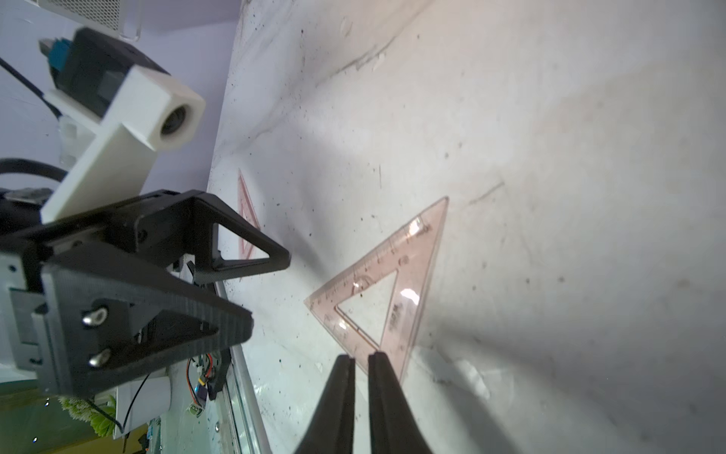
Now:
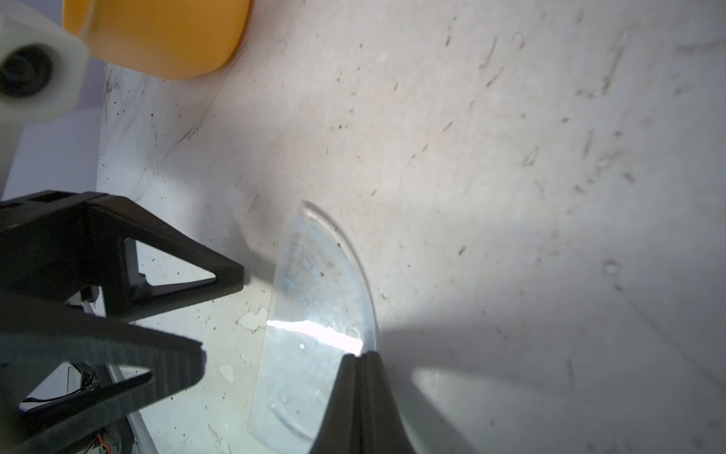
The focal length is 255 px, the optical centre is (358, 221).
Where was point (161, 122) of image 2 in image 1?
[316, 41]
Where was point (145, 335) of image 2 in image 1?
moved
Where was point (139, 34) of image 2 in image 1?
out of view
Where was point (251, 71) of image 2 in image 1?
out of view
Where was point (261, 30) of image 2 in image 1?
out of view
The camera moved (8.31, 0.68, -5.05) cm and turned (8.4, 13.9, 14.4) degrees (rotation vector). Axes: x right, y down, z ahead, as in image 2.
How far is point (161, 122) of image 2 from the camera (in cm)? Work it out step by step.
Match in image 1: (316, 41)
Lens distortion: small, but non-square pixels can throw off triangulation
Depth ≈ 24.9 cm
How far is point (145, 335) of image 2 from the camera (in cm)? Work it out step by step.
Match in image 1: it moved, so can't triangulate
Depth ≈ 8.8 cm
